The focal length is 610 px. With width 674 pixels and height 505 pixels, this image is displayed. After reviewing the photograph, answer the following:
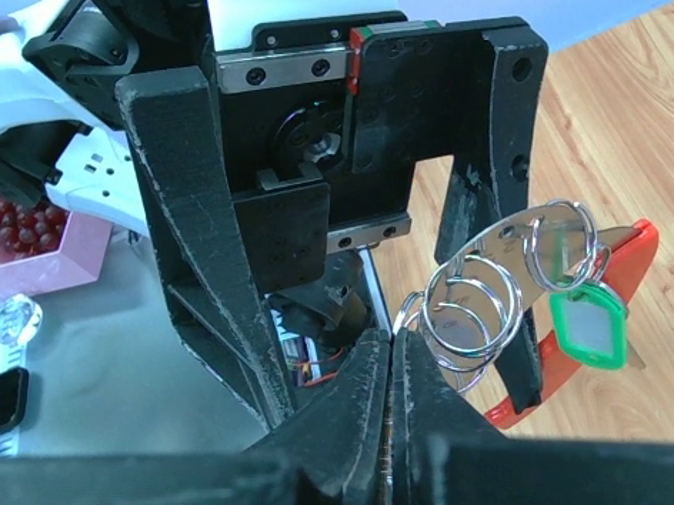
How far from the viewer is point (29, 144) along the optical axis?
1.588ft

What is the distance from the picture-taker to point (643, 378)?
510mm

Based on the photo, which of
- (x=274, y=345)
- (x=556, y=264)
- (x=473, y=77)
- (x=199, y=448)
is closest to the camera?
(x=556, y=264)

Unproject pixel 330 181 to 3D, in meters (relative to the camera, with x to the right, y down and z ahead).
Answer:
(-0.002, -0.025, 0.218)

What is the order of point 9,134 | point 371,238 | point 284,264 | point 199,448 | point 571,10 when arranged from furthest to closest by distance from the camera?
point 571,10, point 199,448, point 9,134, point 371,238, point 284,264

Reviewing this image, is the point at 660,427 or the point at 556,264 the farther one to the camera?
the point at 660,427

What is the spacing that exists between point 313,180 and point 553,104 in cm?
57.0

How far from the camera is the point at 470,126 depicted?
0.20 m

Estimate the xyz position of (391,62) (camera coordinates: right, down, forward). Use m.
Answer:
(0.017, -0.058, 0.186)

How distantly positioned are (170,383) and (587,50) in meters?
0.62

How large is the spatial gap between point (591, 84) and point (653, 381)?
355mm

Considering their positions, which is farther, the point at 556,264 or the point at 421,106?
the point at 421,106

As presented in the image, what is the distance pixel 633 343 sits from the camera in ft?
1.73

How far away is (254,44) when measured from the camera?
0.586 ft

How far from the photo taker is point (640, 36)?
0.69 m

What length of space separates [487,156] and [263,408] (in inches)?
4.25

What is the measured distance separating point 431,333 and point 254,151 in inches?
3.63

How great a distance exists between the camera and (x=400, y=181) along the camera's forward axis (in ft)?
0.78

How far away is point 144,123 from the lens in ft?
0.51

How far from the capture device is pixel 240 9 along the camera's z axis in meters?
0.18

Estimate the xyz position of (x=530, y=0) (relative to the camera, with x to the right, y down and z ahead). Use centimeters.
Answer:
(23.5, -30.6, 72.9)

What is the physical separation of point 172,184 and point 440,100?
0.09m

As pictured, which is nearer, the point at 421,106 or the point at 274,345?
the point at 274,345
